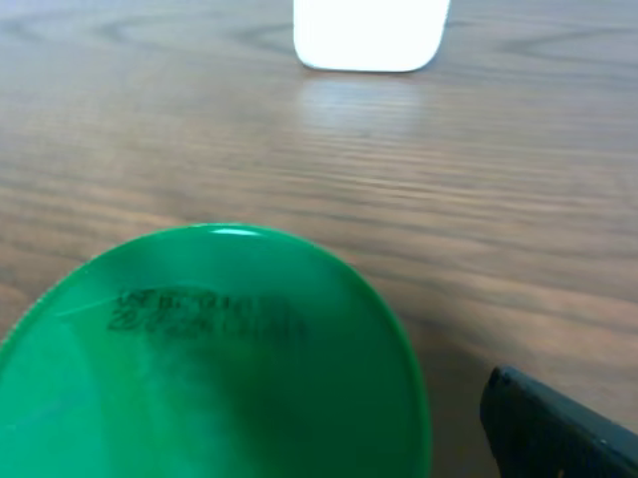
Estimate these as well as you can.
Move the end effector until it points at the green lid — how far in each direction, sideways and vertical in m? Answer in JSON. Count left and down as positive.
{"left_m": 0.010, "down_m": -0.023}
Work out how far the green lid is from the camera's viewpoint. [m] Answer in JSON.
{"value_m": 0.071}
